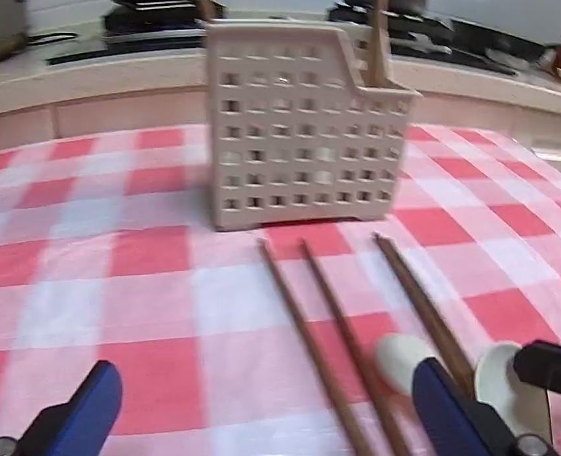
Looking at this photo, what's the depth of the point at (61, 54)? A rough figure will do. Say it as you would aloud. Answer: forty-eight centimetres
Camera-wise, the point at (68, 37) or the point at (261, 132), which is closer? Answer: the point at (261, 132)
Where along the depth axis is the point at (96, 249), counting from the camera? A rough figure will do. Say it as you would aloud. Answer: twenty-seven centimetres
